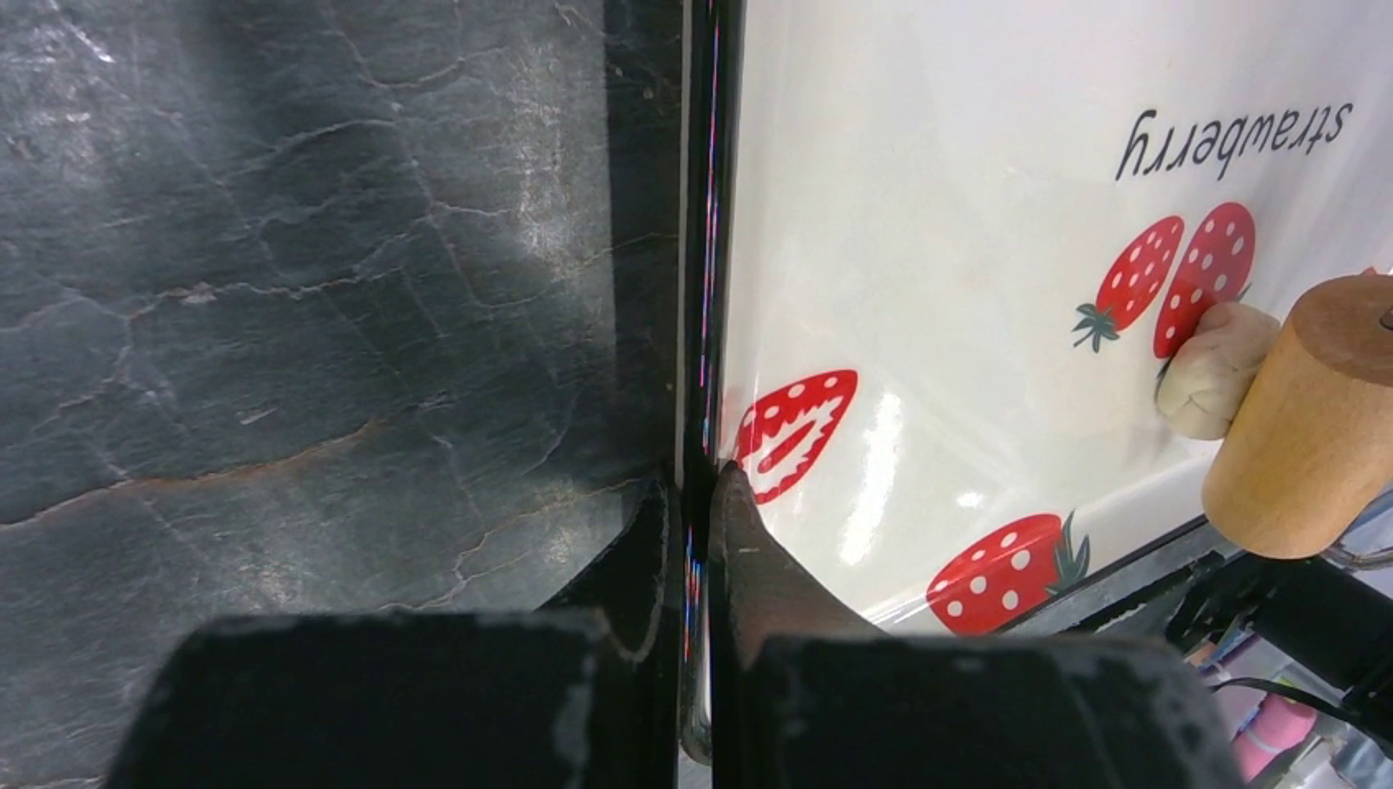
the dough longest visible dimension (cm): 4.7
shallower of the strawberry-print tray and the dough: strawberry-print tray
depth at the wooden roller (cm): 20.1
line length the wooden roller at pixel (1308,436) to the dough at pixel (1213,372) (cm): 3.3
